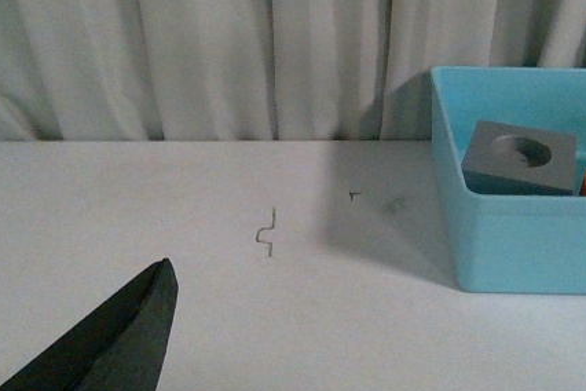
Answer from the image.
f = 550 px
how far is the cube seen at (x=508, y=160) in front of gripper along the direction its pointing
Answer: About 0.325 meters.
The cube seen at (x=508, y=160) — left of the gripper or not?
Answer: No.
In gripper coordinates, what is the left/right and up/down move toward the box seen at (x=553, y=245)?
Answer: 0.153 meters to the right, 0.197 meters down.
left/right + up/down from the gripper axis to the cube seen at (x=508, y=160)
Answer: 0.137 meters to the right, 0.172 meters down.
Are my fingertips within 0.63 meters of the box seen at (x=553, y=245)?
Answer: Yes.
